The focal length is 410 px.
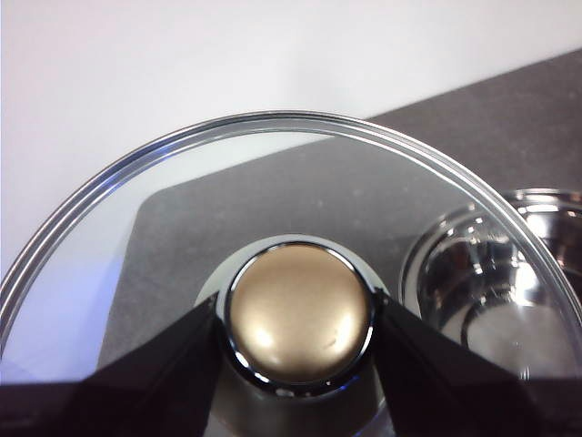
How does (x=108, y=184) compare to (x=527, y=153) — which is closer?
(x=108, y=184)

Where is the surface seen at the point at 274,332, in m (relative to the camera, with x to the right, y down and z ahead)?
(-0.006, 0.028, 0.103)

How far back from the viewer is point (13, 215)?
30.69 inches

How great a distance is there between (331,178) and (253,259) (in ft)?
2.007

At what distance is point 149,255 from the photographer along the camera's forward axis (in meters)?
0.725

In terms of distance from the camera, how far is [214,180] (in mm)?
826

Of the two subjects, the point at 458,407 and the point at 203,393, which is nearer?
the point at 458,407

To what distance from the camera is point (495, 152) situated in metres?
0.661

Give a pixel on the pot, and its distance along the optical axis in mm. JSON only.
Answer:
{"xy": [496, 272], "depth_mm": 401}

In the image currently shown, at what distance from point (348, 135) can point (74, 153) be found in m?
0.726

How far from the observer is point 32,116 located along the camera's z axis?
696mm

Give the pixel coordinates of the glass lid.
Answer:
(182,208)

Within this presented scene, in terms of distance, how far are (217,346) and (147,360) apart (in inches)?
1.15

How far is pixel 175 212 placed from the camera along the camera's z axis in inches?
31.05

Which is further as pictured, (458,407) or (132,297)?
(132,297)

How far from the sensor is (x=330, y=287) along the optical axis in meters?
0.109

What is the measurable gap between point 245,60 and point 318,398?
0.684 meters

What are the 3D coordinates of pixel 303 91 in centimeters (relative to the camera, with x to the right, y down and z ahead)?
(1.0, -23.4, 75.7)

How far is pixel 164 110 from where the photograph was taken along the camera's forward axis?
73.4 centimetres
